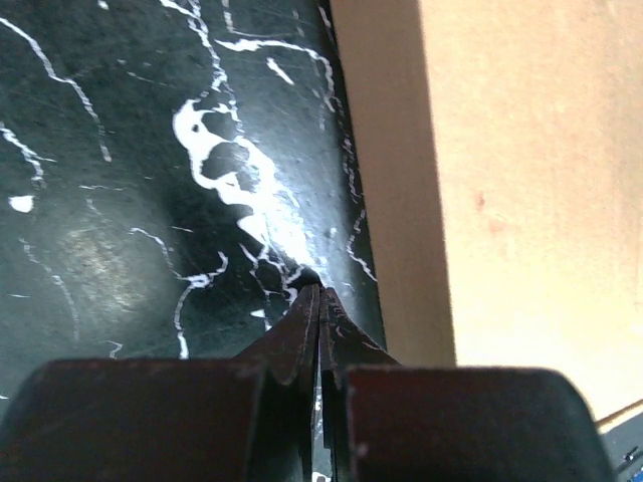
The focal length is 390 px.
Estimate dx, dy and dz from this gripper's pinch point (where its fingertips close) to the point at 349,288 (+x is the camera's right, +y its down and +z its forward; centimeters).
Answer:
(1.2, -0.1, 1.0)

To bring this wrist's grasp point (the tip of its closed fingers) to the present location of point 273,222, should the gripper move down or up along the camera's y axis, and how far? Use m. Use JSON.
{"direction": "up", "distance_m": 0.027}

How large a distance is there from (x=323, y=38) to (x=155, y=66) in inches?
2.23

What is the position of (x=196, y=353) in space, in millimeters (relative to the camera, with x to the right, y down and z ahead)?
(-47, 41, 145)

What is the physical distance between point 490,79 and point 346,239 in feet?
0.248

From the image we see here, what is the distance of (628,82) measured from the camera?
11.3 cm

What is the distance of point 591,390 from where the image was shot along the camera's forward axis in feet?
0.445

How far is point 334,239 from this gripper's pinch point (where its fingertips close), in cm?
2.2

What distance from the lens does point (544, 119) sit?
10.6cm

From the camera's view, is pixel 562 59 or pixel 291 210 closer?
pixel 562 59

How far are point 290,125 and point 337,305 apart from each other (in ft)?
0.215

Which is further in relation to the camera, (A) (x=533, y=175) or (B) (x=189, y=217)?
(B) (x=189, y=217)

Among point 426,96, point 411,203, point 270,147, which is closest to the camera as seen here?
point 426,96

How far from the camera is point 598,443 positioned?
3.1cm

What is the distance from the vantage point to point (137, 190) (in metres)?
0.127

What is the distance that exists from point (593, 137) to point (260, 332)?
0.127 meters

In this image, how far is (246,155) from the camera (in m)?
0.136

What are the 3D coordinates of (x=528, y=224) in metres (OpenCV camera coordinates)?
(0.059, -0.006, 0.111)

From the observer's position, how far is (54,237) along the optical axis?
4.82 inches

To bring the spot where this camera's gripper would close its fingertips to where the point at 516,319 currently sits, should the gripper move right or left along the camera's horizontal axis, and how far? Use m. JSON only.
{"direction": "right", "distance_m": 0.060}

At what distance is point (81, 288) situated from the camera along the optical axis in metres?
0.128

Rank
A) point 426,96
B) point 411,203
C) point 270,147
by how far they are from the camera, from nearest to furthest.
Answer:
point 426,96, point 411,203, point 270,147

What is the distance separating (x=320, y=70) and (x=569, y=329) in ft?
0.394

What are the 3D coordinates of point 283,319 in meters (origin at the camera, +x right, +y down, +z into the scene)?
(-0.011, 0.020, 0.107)

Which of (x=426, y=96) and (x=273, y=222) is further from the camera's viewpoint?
(x=273, y=222)

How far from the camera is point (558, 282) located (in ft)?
0.390

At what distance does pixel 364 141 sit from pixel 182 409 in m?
0.120
